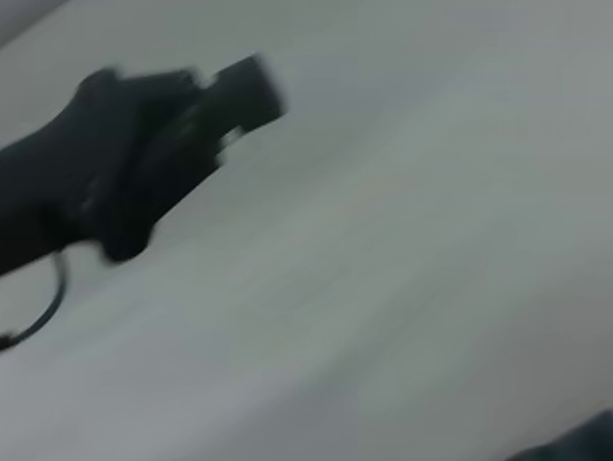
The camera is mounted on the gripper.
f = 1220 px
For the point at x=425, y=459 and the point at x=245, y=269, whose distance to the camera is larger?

It's the point at x=245, y=269.

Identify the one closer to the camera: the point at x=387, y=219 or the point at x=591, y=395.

That's the point at x=591, y=395.

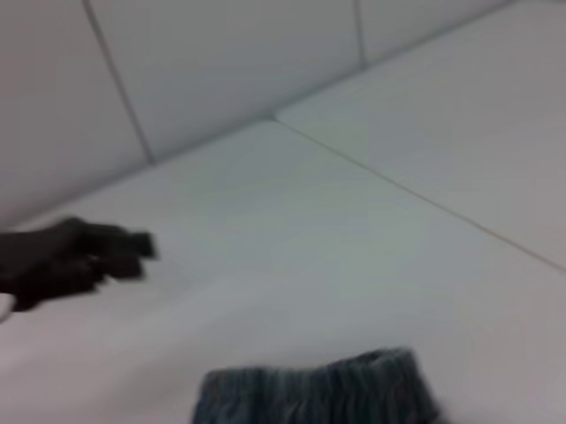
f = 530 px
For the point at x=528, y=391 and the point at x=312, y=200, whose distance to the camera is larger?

It's the point at x=312, y=200.

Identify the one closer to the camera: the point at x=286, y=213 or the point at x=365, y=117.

That's the point at x=286, y=213.

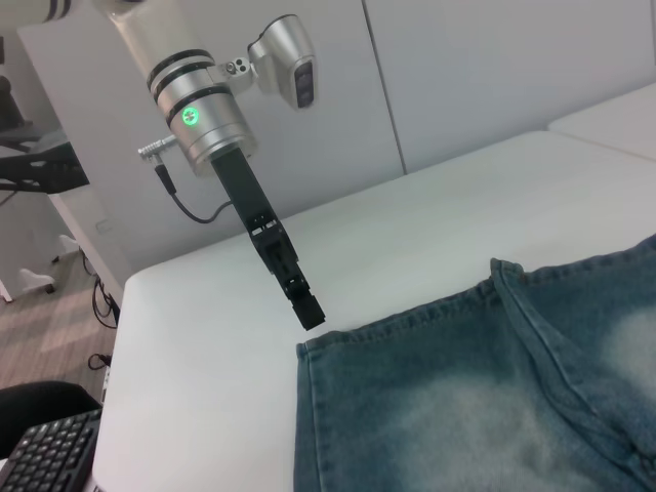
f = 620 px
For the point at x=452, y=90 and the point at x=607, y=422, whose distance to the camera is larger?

It's the point at x=452, y=90.

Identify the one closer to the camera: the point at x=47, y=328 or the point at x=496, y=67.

That's the point at x=496, y=67.

